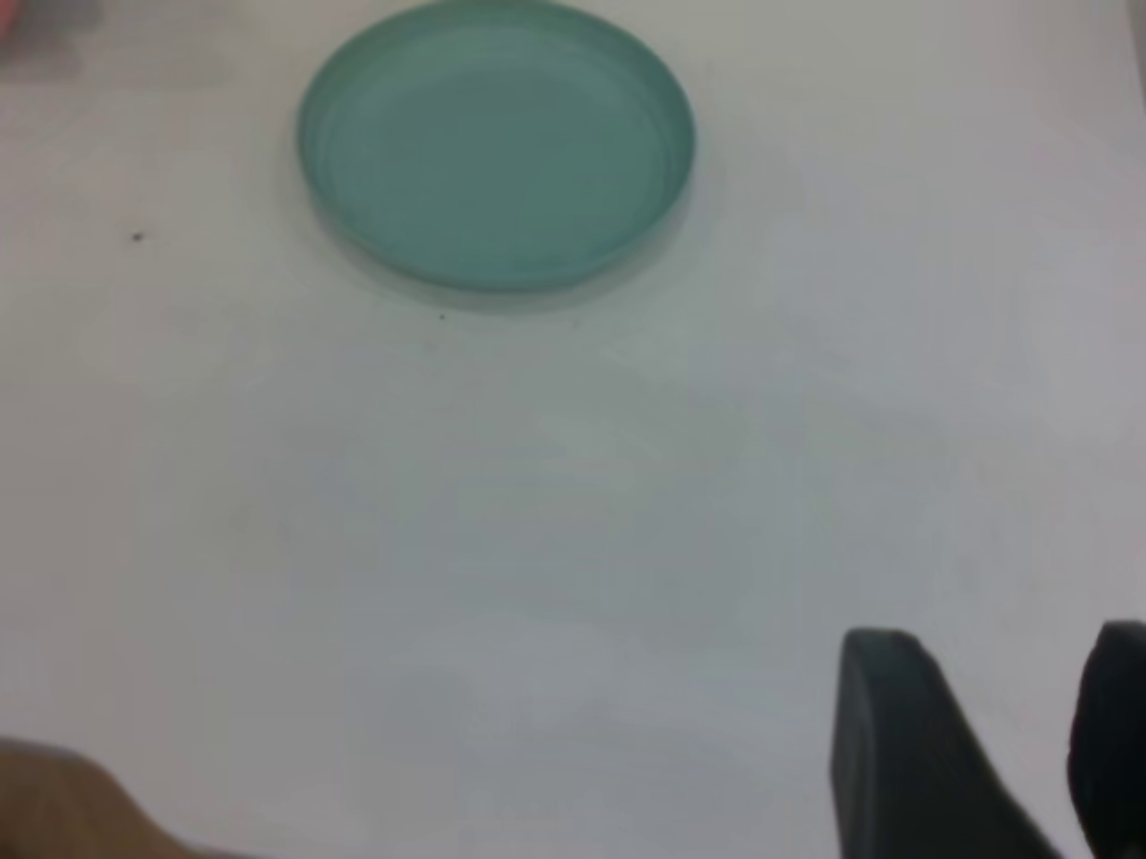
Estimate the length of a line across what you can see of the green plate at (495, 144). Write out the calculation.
Actual span: about 20.4 cm
Edges: (299, 145), (693, 145)
Apparent span = 693 - 299 = 394 px
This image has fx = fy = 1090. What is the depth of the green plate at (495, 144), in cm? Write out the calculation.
Depth = focal length * actual span / apparent span = 1090 * 20.4 / 394 = 56.4 cm
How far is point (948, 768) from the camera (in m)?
0.10
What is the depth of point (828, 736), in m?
0.43
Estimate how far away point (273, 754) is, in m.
0.42
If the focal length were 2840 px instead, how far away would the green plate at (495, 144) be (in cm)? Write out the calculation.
Depth = focal length * actual span / apparent span = 2840 * 20.4 / 394 = 147.0 cm
